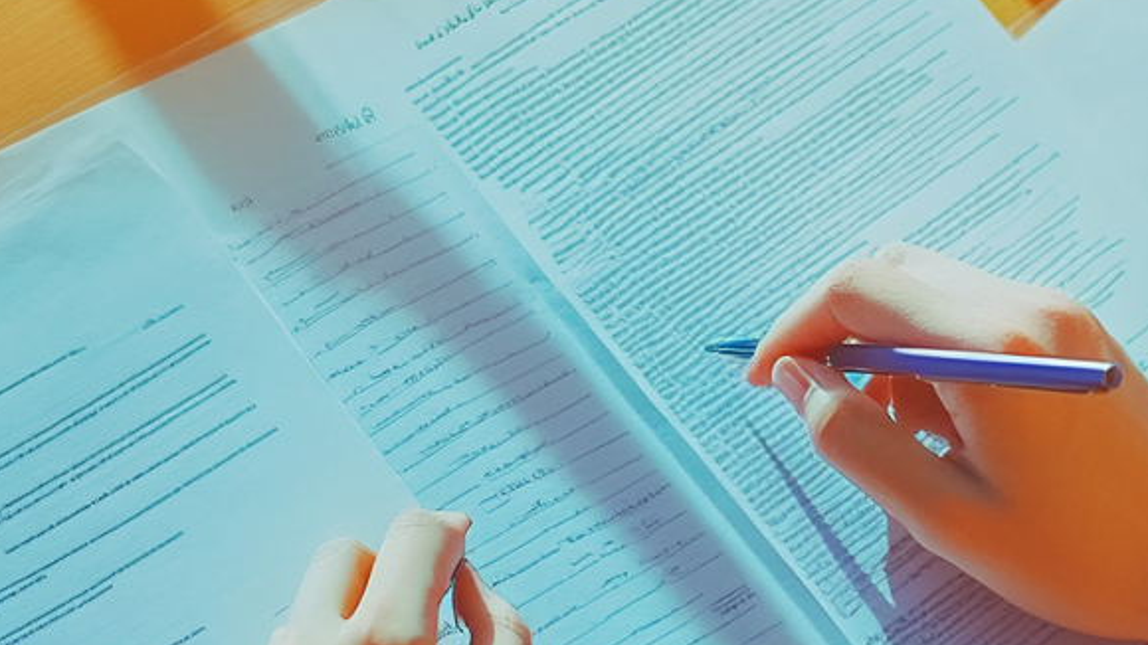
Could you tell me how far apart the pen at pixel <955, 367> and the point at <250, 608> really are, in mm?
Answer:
About 232 millimetres.
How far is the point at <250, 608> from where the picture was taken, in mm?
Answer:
About 632 millimetres.
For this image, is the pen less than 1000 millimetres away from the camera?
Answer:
yes
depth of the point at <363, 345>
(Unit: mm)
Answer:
It's 664 millimetres away.
